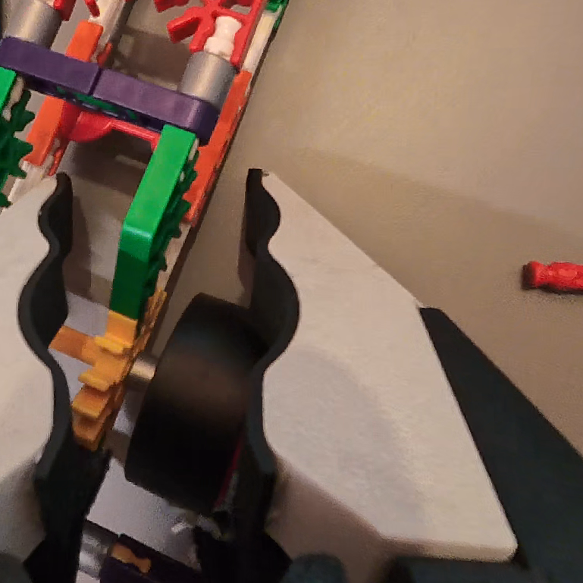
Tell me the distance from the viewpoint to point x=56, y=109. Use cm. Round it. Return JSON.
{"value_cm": 13}

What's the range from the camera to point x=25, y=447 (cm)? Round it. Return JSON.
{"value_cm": 7}

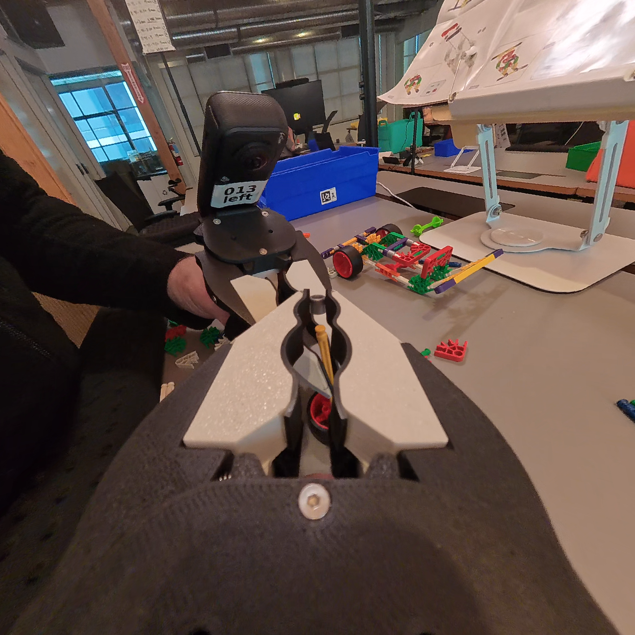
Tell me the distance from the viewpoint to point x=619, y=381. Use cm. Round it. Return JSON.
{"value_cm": 20}

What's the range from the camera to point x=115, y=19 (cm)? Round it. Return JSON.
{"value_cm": 397}

